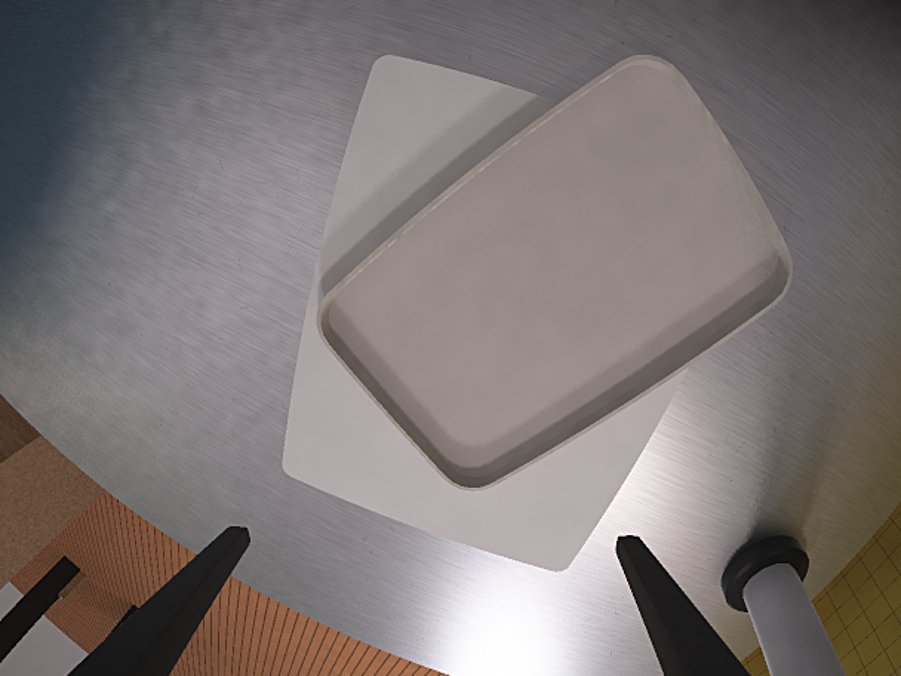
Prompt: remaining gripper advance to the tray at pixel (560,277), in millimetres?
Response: The approach depth from the fingertips to the tray at pixel (560,277) is about 208 mm.

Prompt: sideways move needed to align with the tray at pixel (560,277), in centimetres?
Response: The side offset from the fingertips to the tray at pixel (560,277) works out to 6.5 cm right.

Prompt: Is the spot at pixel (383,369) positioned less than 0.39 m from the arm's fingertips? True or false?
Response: True.

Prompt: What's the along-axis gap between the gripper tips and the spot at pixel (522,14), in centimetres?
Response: Counting only the direction the gripper points, the spot at pixel (522,14) is ahead of the jaw tips by 19.2 cm.

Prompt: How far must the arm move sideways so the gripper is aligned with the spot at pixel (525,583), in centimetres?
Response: In the left-right direction, the spot at pixel (525,583) is displaced from the claw by 5.8 cm right.

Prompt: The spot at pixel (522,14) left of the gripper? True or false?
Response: False.

